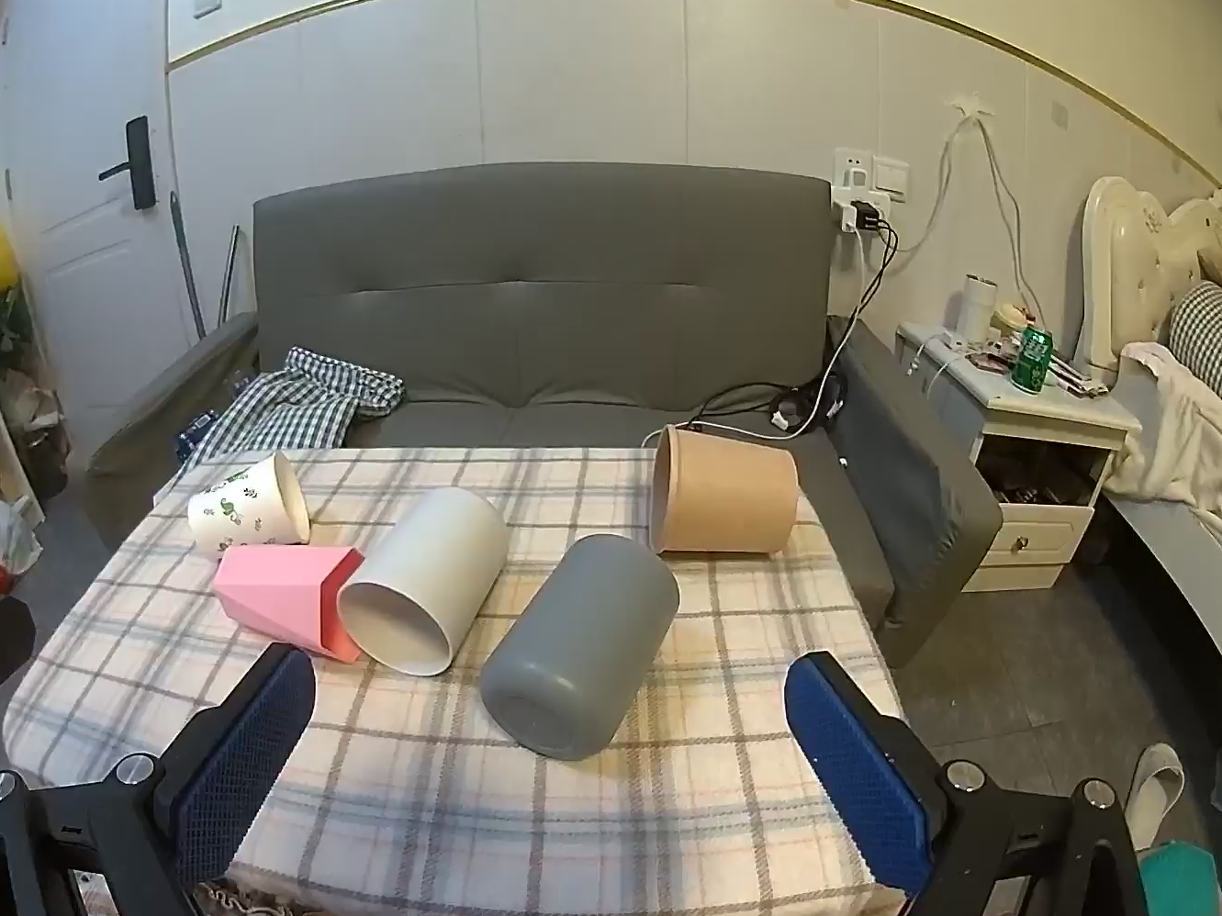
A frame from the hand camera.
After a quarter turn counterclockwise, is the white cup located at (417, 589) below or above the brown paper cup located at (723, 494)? Below
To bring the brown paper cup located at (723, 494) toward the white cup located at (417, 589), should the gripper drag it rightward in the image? No
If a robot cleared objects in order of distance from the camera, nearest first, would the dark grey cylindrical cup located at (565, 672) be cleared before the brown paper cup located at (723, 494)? Yes
